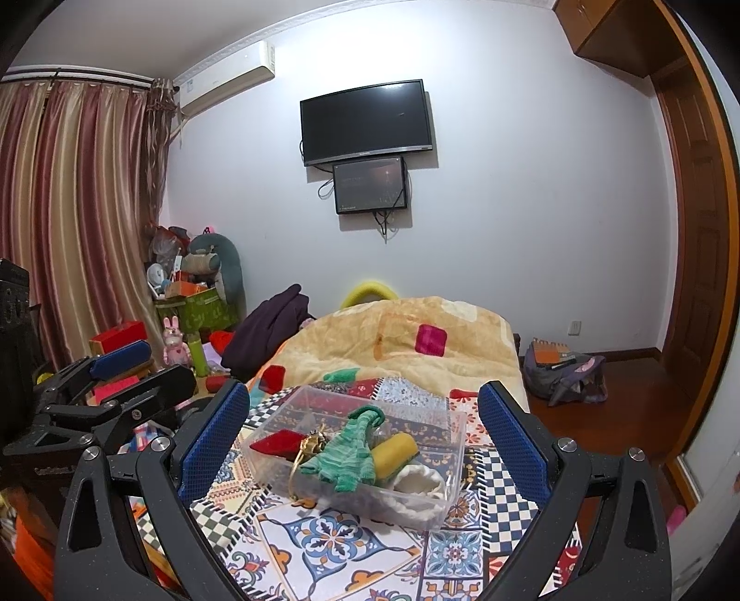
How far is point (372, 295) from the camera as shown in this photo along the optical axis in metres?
1.661

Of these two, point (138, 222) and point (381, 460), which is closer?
point (381, 460)

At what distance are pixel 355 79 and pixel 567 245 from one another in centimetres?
157.3

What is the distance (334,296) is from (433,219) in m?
0.746

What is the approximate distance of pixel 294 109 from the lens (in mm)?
1456

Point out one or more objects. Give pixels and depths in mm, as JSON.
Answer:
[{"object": "patterned cloth", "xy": [323, 544], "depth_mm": 235}, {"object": "green sock", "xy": [347, 455], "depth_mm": 272}]

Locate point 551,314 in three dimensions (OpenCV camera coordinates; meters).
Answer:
(1.128, 0.046, 1.439)

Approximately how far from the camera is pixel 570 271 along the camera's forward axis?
4.371 feet

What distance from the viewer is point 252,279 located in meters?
1.881

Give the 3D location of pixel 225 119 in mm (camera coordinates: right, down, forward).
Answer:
(-996, -1366, 1580)

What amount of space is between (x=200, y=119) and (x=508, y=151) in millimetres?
2201

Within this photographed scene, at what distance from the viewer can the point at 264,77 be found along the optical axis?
1396mm

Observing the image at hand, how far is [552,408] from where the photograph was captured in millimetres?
1131

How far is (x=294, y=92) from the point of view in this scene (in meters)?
1.418

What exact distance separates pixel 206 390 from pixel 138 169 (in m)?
1.812

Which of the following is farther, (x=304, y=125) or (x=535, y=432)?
(x=304, y=125)

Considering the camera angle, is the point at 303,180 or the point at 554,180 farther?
the point at 303,180

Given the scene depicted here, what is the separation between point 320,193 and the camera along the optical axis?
5.207 ft
